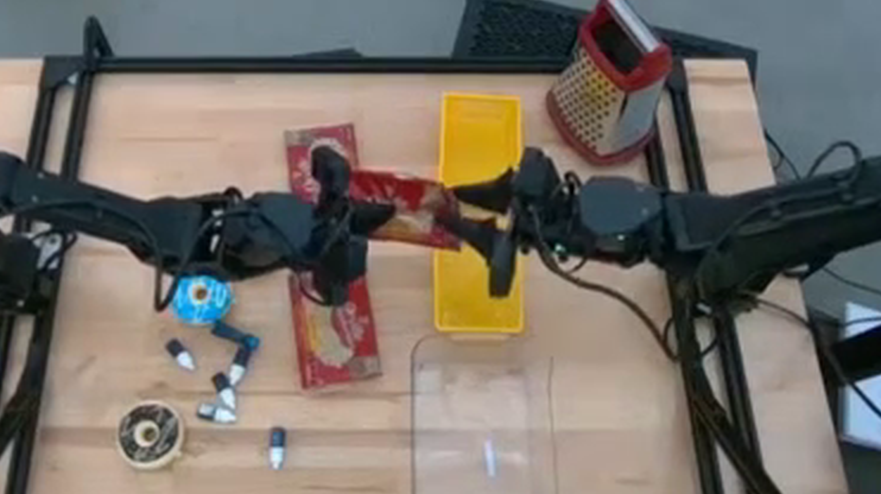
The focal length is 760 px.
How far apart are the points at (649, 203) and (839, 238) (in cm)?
26.0
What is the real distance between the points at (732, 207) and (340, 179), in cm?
38.9
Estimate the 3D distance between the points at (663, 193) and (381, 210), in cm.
30.1
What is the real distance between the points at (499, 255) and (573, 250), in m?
0.09
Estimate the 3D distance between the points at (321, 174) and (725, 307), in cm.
51.6
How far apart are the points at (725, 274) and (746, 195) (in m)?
0.18
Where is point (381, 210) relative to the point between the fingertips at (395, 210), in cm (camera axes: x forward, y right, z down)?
-2.5, -1.8, -0.1
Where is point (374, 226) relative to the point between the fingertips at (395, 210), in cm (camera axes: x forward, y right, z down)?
-2.2, -2.6, 1.8
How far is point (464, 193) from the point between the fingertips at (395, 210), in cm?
9.0
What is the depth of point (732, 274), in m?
0.88
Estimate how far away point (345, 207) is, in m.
0.82
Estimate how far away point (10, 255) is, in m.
0.89
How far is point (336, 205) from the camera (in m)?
0.82
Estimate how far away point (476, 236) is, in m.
0.80
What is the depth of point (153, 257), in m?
0.75
